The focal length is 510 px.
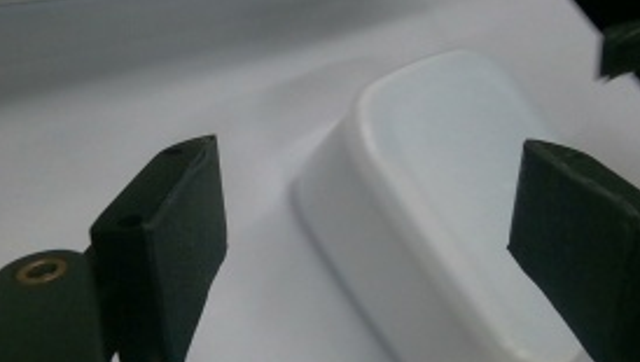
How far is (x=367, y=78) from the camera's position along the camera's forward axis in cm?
28.8

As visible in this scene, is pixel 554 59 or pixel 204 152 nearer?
pixel 204 152

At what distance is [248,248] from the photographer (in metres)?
0.202

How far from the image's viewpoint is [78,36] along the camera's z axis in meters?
0.207

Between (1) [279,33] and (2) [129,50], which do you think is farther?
(1) [279,33]

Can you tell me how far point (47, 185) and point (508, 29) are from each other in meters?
0.354

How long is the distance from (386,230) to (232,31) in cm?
13.6

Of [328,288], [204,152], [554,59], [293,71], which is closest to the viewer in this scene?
[204,152]

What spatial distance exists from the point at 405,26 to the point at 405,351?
0.705ft

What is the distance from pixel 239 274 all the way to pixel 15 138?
0.301 feet

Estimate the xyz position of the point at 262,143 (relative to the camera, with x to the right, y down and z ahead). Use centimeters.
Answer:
(-2.6, -1.7, 22.9)

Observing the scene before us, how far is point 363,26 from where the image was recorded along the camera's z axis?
1.009ft

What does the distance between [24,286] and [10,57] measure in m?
0.154

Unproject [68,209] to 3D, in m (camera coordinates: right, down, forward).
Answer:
(-0.086, 0.010, 0.175)

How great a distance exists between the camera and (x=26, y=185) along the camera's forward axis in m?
0.172

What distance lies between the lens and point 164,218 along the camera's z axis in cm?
7.9

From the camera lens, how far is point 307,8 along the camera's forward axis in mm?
288

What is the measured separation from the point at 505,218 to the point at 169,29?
6.60 inches

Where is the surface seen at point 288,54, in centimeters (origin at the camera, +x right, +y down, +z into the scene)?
(-1.6, -6.5, 26.4)

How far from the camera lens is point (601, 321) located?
0.081 meters

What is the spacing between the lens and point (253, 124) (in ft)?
0.760

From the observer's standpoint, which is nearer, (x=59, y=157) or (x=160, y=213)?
(x=160, y=213)

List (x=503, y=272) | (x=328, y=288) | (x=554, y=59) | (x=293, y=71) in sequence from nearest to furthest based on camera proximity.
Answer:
1. (x=503, y=272)
2. (x=328, y=288)
3. (x=293, y=71)
4. (x=554, y=59)
